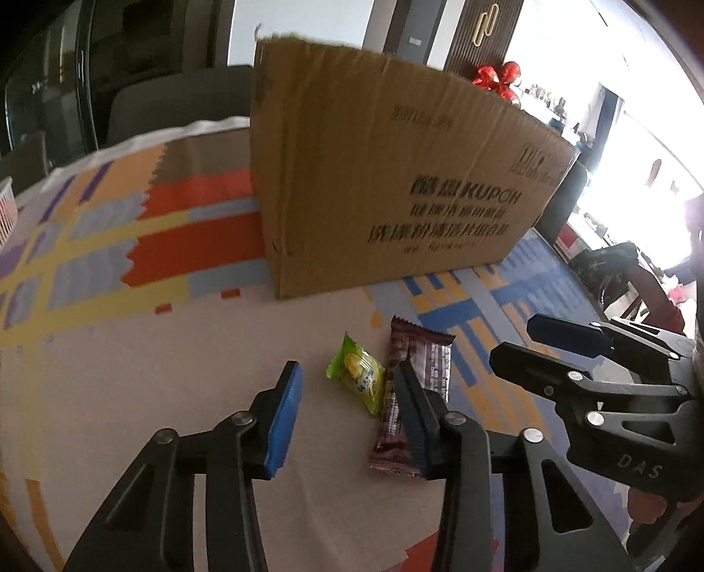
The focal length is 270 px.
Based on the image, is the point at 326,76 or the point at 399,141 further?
the point at 399,141

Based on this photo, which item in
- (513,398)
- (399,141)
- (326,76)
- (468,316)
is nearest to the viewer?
(326,76)

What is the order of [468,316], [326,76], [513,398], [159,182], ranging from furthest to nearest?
[159,182], [468,316], [513,398], [326,76]

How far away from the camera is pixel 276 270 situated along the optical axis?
0.15 meters

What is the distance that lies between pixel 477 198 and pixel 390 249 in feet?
0.22

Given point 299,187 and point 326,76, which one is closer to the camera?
point 326,76

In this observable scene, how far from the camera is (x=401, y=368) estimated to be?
4.26 inches

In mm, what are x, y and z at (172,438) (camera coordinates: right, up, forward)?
(-55, -44, 63)

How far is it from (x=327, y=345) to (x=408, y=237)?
3.27 inches

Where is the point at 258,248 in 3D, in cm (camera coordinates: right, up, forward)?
(-7.1, 3.9, 20.1)

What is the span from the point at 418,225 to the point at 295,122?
9.8 centimetres

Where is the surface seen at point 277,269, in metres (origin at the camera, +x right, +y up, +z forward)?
(-0.040, 0.017, 0.149)

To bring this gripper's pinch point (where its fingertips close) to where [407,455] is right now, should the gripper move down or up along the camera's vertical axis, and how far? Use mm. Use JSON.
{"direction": "down", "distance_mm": 46}

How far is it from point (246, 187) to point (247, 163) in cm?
6.3

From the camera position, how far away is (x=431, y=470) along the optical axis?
0.06 metres

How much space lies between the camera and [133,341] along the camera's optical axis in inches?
5.22

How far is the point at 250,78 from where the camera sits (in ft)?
1.41

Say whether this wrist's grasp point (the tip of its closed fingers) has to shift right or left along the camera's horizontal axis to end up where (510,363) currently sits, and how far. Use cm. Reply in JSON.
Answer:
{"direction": "right", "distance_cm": 7.8}

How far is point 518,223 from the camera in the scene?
0.19 meters

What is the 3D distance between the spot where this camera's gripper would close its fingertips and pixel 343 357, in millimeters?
10

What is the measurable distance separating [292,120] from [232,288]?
0.405 ft

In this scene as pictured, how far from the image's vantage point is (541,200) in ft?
0.57

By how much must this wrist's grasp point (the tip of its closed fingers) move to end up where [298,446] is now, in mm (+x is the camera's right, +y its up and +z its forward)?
(-26, -41, -7)

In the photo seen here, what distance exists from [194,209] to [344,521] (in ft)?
0.89

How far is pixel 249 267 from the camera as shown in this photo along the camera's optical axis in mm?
187

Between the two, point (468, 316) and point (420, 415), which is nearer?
point (420, 415)

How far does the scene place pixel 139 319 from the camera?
0.468ft
